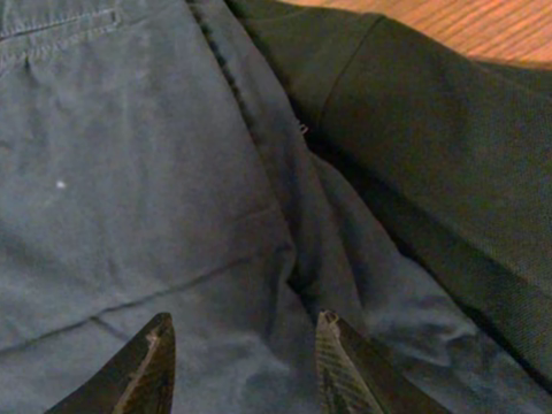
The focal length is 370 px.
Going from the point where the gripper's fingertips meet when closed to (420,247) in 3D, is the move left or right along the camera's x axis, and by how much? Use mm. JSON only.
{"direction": "right", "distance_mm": 70}

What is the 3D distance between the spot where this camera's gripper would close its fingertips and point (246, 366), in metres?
0.049

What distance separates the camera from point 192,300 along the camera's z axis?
14.1cm

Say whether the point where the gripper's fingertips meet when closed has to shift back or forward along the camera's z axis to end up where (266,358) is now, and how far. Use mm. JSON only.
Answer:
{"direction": "forward", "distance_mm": 43}

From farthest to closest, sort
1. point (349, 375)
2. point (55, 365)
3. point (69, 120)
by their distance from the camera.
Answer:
point (69, 120) → point (55, 365) → point (349, 375)

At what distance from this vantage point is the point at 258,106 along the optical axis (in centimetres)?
16.2

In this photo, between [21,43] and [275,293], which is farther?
[21,43]

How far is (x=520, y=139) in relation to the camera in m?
0.156

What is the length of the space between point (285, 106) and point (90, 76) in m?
0.095

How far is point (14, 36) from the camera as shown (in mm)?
179

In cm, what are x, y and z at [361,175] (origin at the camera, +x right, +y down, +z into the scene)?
(3.8, -1.4, 17.4)

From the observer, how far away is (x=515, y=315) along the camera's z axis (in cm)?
15.4

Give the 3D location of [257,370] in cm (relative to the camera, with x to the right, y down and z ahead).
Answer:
(-0.7, 6.0, 13.7)

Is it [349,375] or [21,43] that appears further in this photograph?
[21,43]

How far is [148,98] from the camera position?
6.36 inches

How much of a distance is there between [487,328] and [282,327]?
0.085 metres

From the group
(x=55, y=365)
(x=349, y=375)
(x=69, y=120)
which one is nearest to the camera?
(x=349, y=375)

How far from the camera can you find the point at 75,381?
0.138 m

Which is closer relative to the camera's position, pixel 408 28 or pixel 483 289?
pixel 483 289

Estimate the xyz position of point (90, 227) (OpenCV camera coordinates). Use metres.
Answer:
(-0.079, 0.009, 0.151)

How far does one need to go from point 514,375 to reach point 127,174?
6.85 inches

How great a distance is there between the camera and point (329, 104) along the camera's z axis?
17.3 centimetres

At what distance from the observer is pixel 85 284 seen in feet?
0.476

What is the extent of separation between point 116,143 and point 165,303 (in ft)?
0.240

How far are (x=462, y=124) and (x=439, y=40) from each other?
5.5 cm

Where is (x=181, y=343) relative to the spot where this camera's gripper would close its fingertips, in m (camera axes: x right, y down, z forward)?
(-0.027, 0.017, 0.043)
